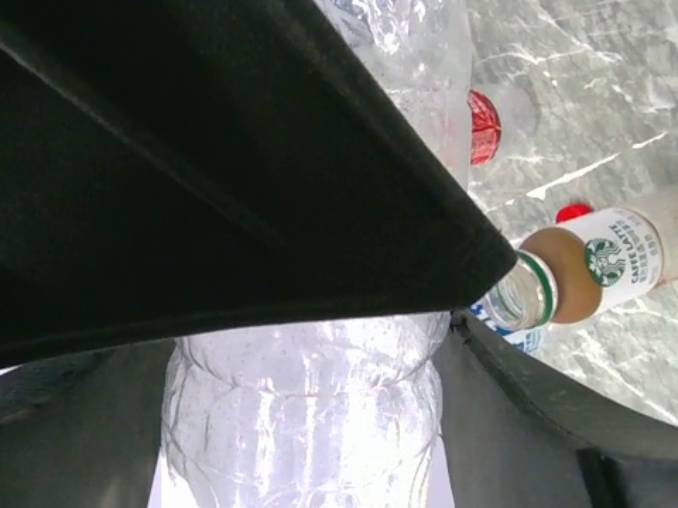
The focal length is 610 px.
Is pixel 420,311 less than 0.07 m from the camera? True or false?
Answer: false
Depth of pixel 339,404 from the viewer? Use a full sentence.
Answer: The picture puts pixel 339,404 at a depth of 0.145 m.
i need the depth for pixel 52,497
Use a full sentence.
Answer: From the look of it, pixel 52,497 is 0.081 m from the camera.
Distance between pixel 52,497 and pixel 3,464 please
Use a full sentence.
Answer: Pixel 52,497 and pixel 3,464 sit about 0.015 m from each other.
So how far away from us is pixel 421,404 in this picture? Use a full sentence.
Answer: The distance from the camera to pixel 421,404 comes out to 0.152 m.
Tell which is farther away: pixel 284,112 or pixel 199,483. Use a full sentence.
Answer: When pixel 284,112 and pixel 199,483 are compared by camera distance, the farther is pixel 199,483.
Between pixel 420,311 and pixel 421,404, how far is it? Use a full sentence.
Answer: The distance from pixel 421,404 to pixel 420,311 is 0.066 m.
